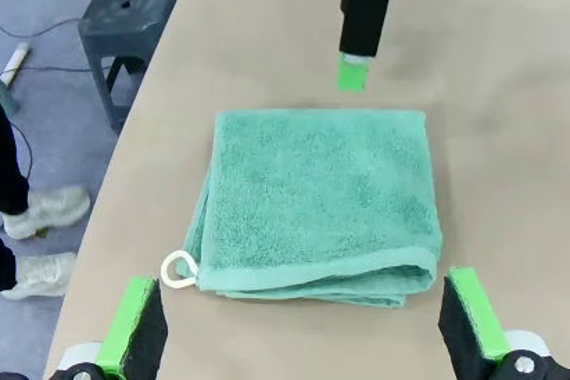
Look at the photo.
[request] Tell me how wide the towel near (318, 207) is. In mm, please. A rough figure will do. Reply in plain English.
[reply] My estimate is 197 mm.
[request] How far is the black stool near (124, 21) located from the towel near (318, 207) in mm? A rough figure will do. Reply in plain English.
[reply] approx 1112 mm
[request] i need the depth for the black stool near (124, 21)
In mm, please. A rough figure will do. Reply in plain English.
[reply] Roughly 1314 mm from the viewpoint.
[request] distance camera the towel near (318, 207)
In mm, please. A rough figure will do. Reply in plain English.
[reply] It's 410 mm away.
